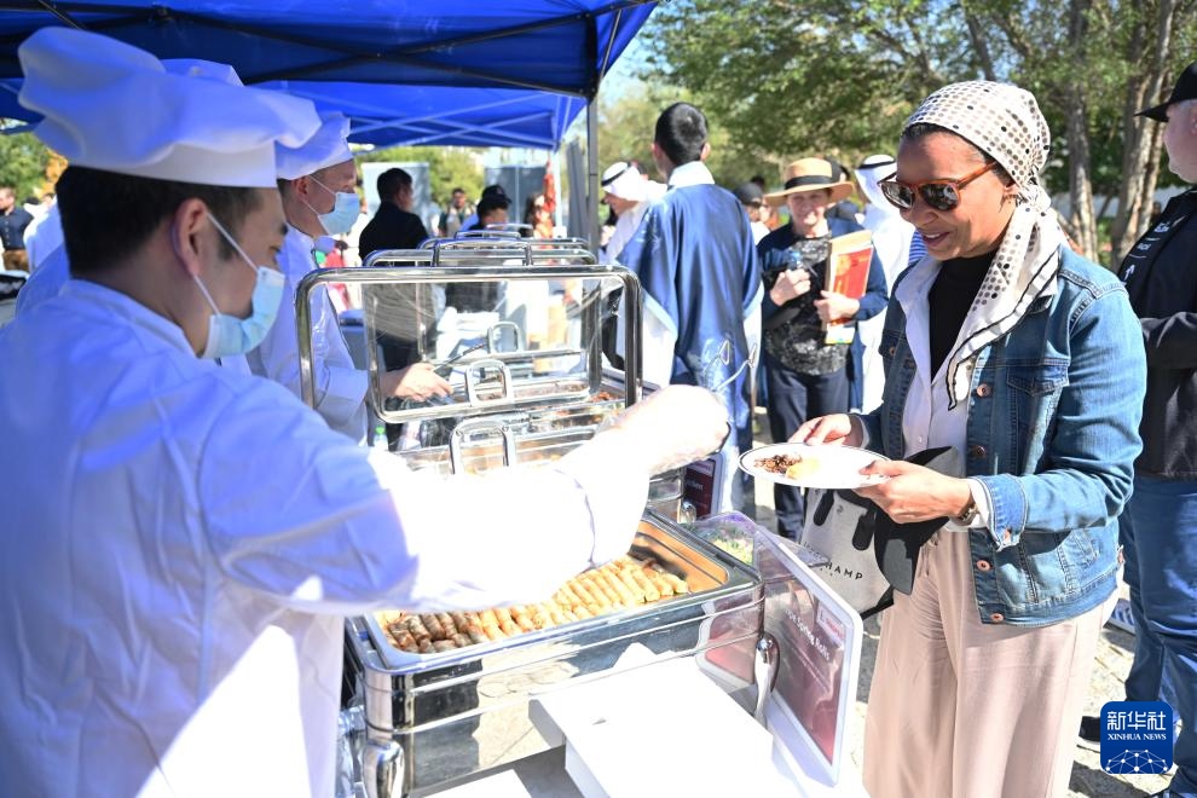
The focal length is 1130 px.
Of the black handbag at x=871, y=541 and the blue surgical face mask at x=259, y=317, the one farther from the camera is the black handbag.
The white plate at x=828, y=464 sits 1.71 metres from the camera.
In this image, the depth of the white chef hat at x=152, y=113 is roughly 1.09 metres.
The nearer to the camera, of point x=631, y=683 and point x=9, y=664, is point x=9, y=664.
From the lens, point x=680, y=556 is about 1.80 metres away.
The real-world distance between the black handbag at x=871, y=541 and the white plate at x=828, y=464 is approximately 0.16 metres.
